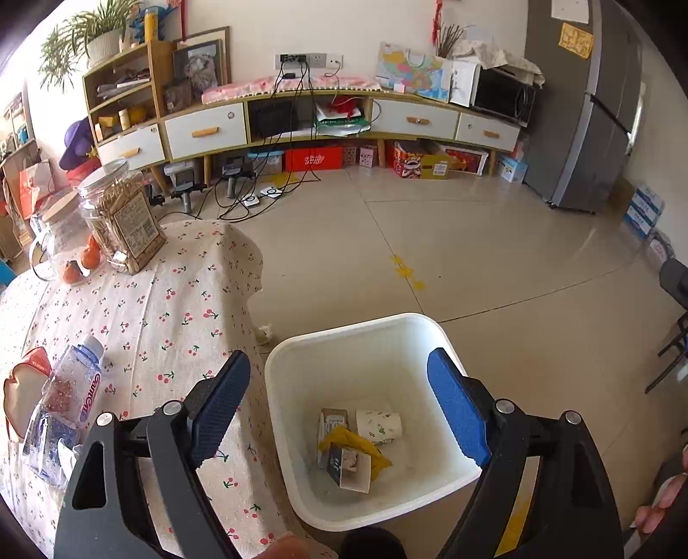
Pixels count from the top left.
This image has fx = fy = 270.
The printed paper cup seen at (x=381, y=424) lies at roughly 43 cm from the camera.
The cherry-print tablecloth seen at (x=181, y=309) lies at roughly 27 cm from the camera.
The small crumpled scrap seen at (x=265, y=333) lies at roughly 58 cm from the camera.
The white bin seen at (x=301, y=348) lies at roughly 30 cm from the camera.
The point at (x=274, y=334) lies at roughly 61 cm from the camera.
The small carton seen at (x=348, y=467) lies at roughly 32 cm from the camera.
